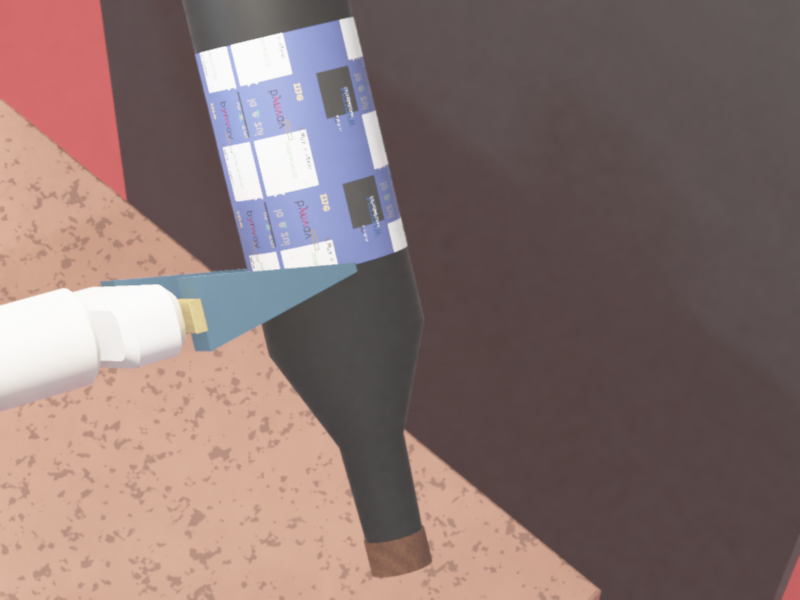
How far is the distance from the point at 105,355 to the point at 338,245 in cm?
12.0

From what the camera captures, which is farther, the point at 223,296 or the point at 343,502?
the point at 343,502

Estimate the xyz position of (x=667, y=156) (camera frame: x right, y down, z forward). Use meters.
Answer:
(0.180, -0.097, 1.603)

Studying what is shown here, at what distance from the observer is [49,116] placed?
100.61 inches

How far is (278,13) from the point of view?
1076 mm

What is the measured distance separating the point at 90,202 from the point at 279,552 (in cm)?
28.1

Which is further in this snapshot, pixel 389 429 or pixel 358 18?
pixel 358 18

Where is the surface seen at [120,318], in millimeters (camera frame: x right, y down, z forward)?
(-120, 8, 1025)

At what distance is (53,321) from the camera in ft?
3.415

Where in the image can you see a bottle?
(323,215)

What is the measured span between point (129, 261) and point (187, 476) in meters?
0.160

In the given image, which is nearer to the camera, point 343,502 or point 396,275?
point 396,275

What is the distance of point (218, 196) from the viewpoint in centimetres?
220.4

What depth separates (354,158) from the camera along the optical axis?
1092 mm

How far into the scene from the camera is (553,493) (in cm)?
210.9

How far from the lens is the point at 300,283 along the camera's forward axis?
3.495 ft

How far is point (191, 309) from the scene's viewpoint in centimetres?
102.9

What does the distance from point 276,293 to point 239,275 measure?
0.021m
